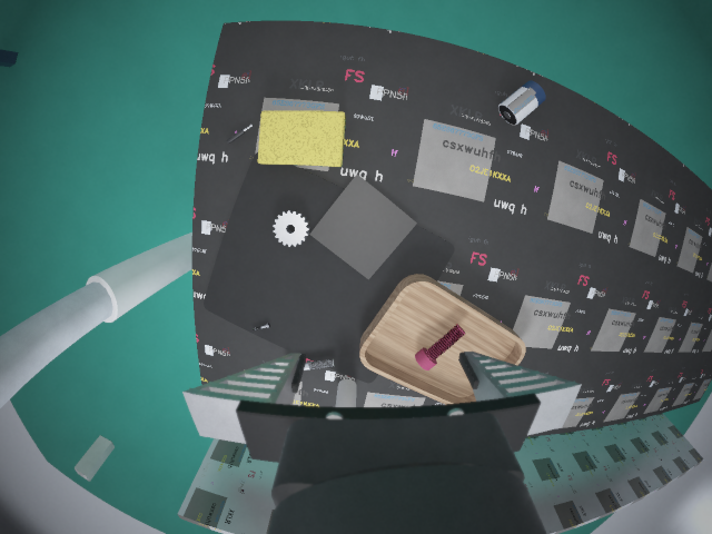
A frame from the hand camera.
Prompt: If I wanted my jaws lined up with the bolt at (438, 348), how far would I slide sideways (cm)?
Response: Right: 9.8 centimetres

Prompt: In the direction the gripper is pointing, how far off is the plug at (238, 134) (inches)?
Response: 10.1 inches

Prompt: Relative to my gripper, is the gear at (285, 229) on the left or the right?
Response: Left

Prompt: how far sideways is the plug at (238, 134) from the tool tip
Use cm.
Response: Left: 16.3 centimetres

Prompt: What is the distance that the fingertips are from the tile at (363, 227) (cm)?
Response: 26.0 centimetres

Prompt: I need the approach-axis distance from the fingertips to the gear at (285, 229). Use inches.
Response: 9.8 inches

